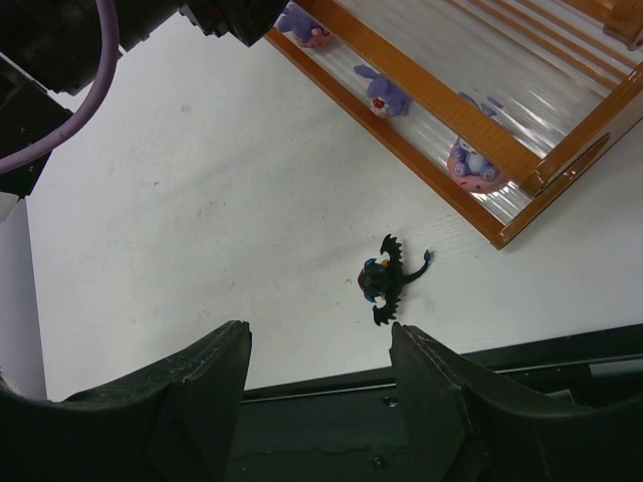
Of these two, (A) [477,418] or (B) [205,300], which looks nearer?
(A) [477,418]

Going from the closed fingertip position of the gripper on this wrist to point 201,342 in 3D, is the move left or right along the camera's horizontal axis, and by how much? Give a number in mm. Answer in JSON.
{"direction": "left", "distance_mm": 28}

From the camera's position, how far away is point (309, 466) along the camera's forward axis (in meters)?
0.499

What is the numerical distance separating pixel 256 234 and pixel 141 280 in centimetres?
24.6

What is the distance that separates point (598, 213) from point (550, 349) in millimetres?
136

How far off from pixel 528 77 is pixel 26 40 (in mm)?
415

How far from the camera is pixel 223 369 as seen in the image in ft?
0.373

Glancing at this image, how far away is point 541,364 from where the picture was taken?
10.83 inches

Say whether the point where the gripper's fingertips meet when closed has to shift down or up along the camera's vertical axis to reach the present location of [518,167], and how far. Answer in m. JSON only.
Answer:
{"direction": "up", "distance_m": 0.067}

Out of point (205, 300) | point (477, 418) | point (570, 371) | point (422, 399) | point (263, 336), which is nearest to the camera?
point (477, 418)

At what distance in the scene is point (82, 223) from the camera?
0.730 meters

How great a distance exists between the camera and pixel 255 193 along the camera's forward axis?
0.547 m

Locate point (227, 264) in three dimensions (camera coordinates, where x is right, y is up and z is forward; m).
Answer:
(-0.132, -0.036, 0.568)

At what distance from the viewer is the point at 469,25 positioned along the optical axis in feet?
1.358

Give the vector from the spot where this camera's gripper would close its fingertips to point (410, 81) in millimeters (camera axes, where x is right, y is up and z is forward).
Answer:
(70, 135, 142)

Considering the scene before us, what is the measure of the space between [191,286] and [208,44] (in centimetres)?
36.7

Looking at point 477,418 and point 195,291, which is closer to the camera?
point 477,418

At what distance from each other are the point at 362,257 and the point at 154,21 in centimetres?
31.4

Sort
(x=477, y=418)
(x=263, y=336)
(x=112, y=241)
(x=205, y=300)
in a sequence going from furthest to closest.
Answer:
(x=112, y=241)
(x=205, y=300)
(x=263, y=336)
(x=477, y=418)

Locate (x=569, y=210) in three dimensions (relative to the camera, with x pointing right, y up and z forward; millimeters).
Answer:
(240, 28, 377)

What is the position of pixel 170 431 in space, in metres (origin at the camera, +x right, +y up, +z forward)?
(-0.029, -0.037, 0.075)

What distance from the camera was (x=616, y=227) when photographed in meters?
0.359

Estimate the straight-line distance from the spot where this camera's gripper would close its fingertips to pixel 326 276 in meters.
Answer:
0.347

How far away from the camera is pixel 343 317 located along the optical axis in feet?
1.586

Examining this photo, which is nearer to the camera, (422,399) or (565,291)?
(422,399)

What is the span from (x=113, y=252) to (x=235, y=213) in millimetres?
278

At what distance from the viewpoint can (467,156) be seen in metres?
0.394
